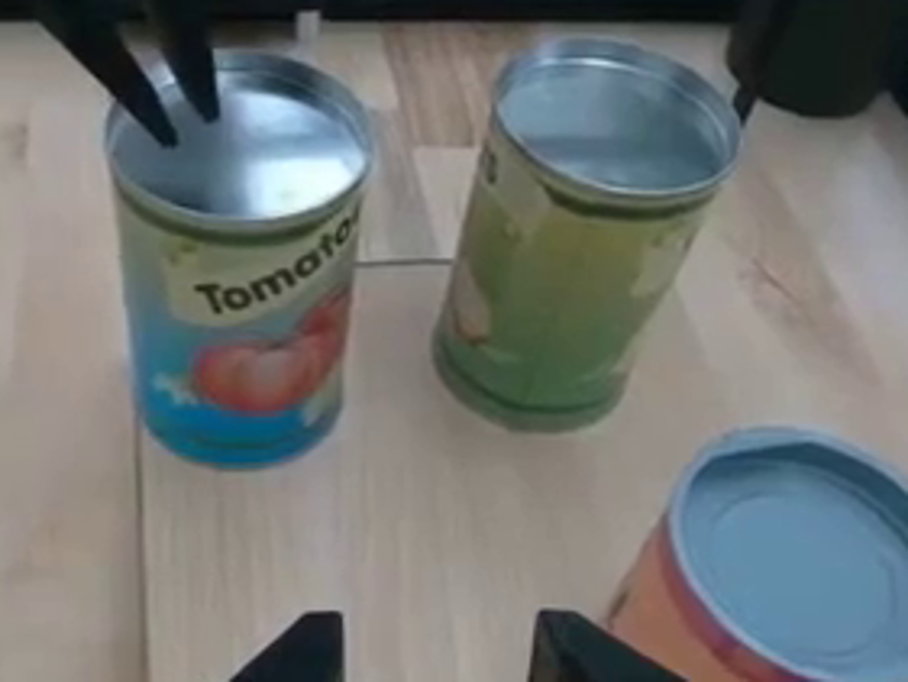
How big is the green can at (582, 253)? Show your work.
Actual size ≈ 11.5 cm
Opposite edges: (541, 424), (633, 48)
Size in the image = √((633 - 541)² + (424 - 48)²) = 387 px
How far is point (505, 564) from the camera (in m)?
0.309
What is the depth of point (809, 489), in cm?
23.3
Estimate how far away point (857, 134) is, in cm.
53.4
